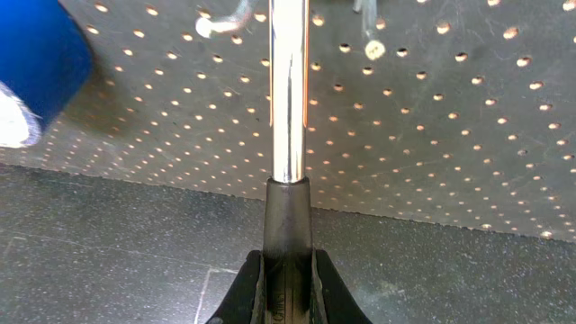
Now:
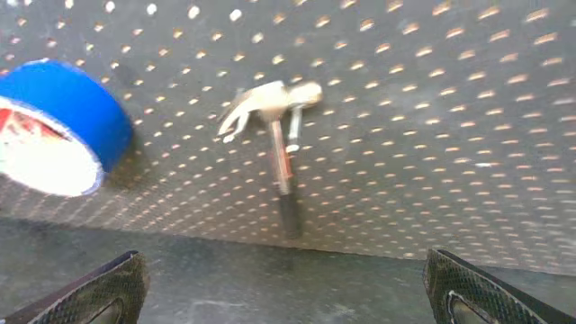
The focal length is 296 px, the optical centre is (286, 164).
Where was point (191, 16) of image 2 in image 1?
out of view
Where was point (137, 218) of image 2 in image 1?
[136, 169]
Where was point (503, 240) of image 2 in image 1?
out of view
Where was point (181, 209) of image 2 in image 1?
[185, 160]
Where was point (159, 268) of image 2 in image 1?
[167, 228]
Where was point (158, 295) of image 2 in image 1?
[168, 260]
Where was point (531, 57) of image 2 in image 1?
out of view
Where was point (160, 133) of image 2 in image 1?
[131, 51]
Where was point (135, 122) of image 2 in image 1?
[88, 34]
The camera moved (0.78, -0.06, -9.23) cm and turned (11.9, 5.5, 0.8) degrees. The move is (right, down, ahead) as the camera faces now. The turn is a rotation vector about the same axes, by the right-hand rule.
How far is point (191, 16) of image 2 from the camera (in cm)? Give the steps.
In image 1: out of view, so can't triangulate
Estimated depth ≈ 17.4 cm
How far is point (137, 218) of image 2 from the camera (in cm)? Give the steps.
In image 1: (136, 169)
Lens distortion: small
Without the rotation = (136, 169) rotated by (-11.9, -5.5, -0.8) degrees = (94, 236)
Parallax in x = 94 - 137 = -43 px
Pixels from centre = 94 - 286 = -192 px
Depth = (focal length × move right - pixels from centre × move ahead) / parallax = (296 × 0.78 - (-192) × (-9.23)) / (-43) = (230.88 - 1772.16) / (-43) = -1541.28 / (-43) = 35.8 cm
